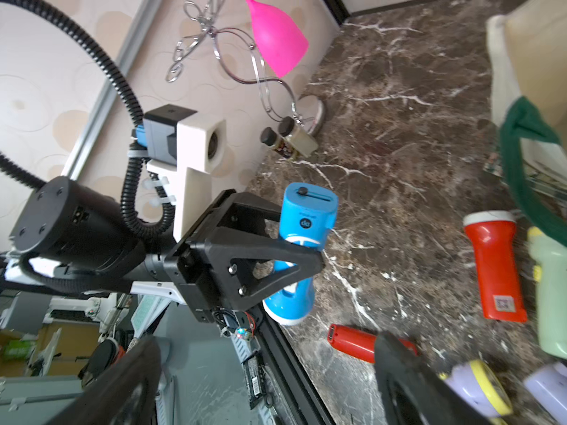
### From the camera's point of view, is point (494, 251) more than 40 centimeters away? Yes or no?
No.

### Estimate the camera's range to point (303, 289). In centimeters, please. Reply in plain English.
Measured from the camera, point (303, 289) is 19.5 centimeters away.

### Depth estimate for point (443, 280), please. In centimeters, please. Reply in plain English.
The range from the camera to point (443, 280) is 35.1 centimeters.

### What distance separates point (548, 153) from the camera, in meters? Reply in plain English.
Point (548, 153) sits 0.205 meters from the camera.

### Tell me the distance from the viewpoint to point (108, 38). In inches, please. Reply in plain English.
The depth of point (108, 38) is 19.3 inches.

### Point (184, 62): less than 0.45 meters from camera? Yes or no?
No.

